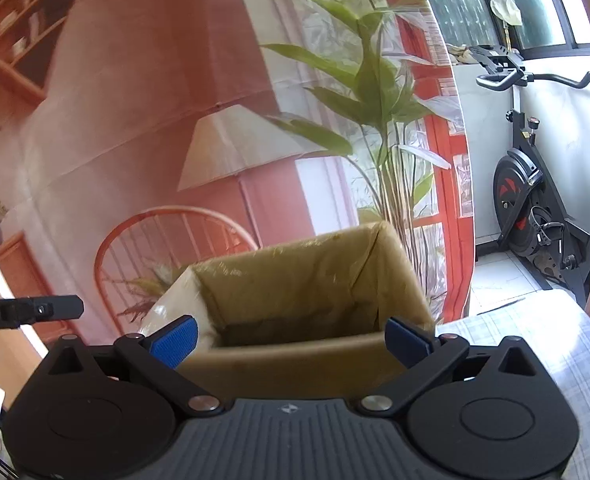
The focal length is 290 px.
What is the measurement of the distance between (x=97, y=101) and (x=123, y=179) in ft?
0.573

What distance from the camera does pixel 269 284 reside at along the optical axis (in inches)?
16.70

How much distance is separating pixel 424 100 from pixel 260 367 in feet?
1.868

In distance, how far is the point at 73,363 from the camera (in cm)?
6.7

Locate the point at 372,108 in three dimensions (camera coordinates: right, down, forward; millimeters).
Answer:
(149, -251, 514)

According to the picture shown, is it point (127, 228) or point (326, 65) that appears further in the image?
point (127, 228)

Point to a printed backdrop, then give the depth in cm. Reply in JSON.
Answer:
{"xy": [134, 141], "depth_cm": 47.9}

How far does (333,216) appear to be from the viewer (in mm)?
586

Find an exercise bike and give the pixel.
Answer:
[537,204]

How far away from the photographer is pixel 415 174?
1.847 ft

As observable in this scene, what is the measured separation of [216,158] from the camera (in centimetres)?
51.5

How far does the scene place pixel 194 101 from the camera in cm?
47.0

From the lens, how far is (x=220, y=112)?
0.485 metres

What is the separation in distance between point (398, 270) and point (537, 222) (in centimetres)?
77.7

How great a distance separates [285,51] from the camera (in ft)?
1.506

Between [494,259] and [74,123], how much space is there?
5.896 feet

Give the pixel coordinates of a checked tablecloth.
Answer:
(529, 339)

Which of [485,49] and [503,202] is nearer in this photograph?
[485,49]

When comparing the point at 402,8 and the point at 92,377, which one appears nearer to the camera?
the point at 92,377

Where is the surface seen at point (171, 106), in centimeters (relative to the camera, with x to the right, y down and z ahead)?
(-22.3, -24.4, 46.8)
